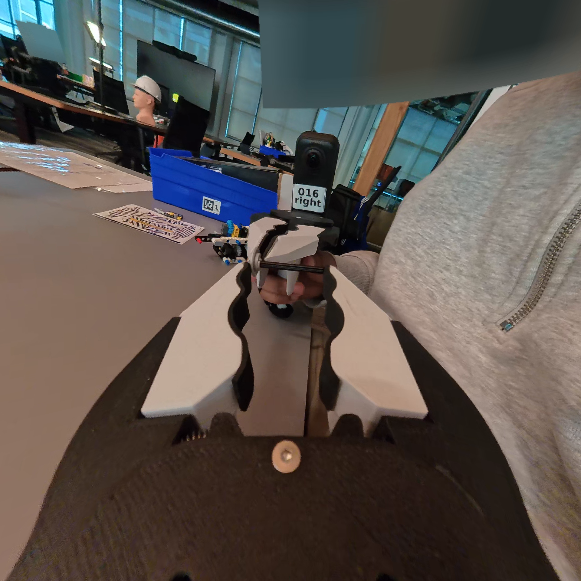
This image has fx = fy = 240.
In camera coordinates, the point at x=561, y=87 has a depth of 6.7 inches.
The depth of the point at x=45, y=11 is 184.4 inches.
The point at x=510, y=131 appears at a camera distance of 7.7 inches.
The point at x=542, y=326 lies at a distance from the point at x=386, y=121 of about 116.5 inches.
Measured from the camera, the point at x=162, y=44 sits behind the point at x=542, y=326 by 184.8 inches.
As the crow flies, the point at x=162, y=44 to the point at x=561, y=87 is 282.3 inches.
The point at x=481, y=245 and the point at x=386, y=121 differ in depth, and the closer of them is the point at x=481, y=245.
